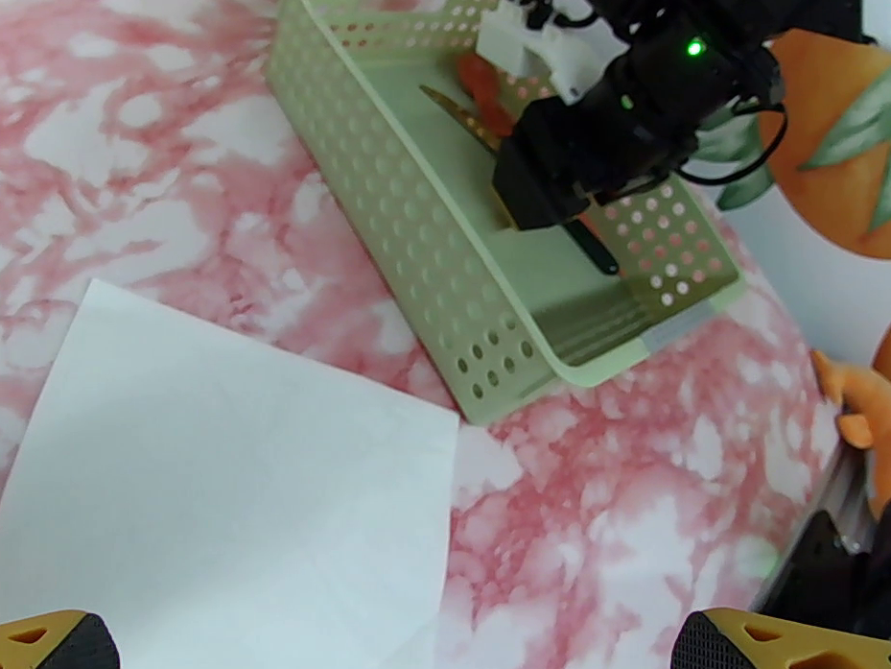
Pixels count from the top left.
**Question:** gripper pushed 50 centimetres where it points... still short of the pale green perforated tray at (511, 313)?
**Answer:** no

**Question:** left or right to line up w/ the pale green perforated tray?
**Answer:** right

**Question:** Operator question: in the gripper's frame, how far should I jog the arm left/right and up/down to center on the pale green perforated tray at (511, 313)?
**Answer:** right 6.5 centimetres; down 3.5 centimetres

